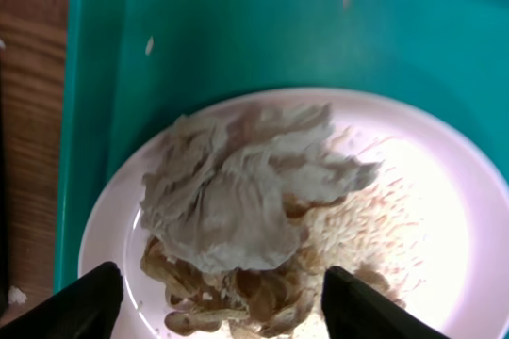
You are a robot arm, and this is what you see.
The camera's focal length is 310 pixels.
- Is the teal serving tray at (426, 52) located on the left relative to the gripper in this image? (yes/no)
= no
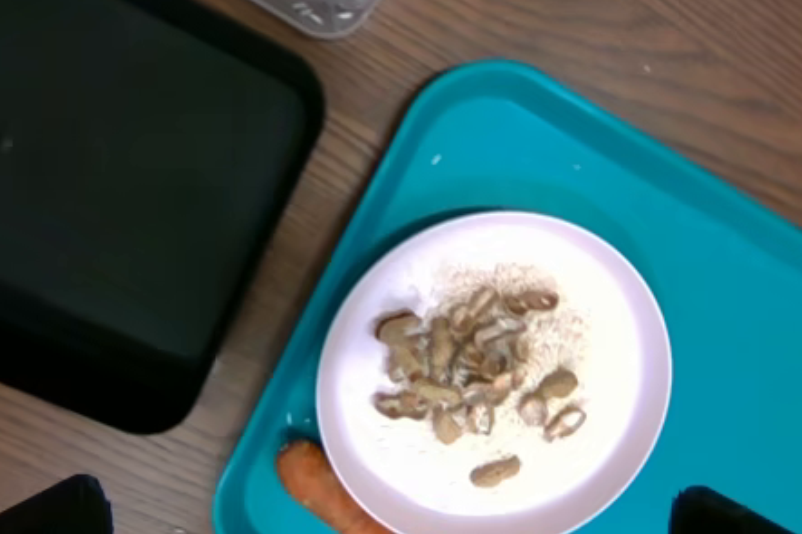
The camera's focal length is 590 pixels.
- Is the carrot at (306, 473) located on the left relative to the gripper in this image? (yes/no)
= yes
